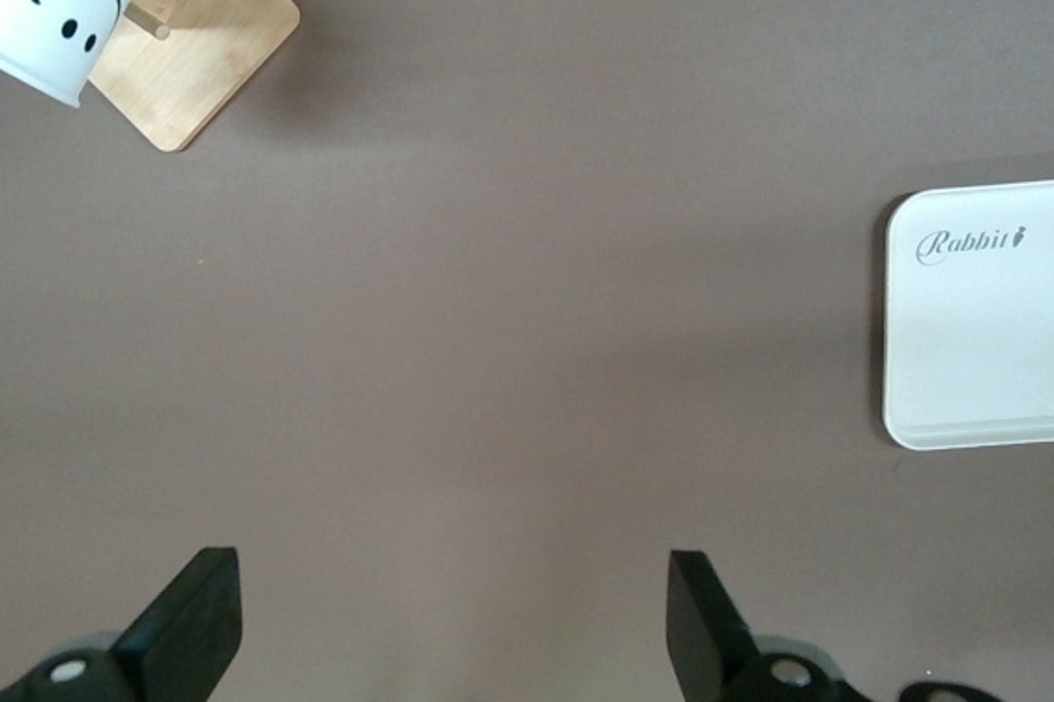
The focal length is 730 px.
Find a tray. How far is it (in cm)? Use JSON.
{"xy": [991, 261], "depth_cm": 58.9}
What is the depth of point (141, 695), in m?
0.113
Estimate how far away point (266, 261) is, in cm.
60.9
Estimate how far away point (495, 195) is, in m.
0.594
